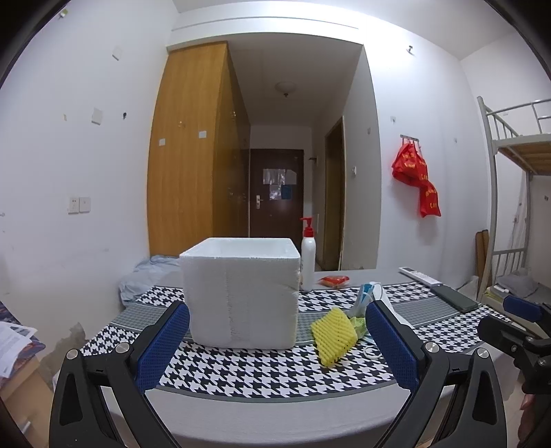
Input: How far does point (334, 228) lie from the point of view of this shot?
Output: 301.7 centimetres, roughly.
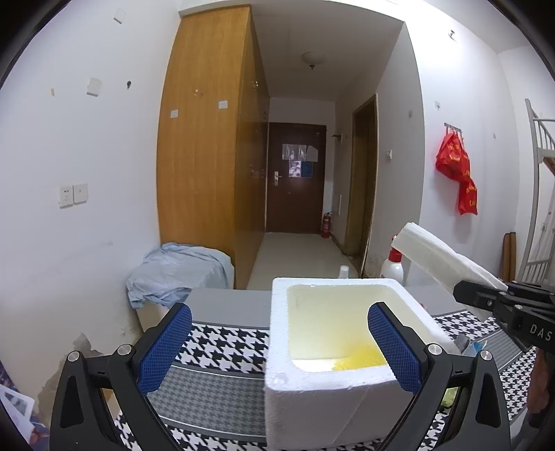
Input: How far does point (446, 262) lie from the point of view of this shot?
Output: 13.6 centimetres, roughly.
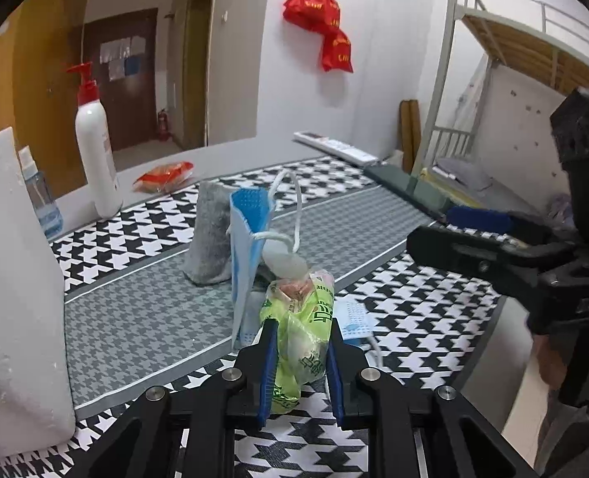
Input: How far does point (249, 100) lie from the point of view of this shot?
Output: 125.9 centimetres, roughly.
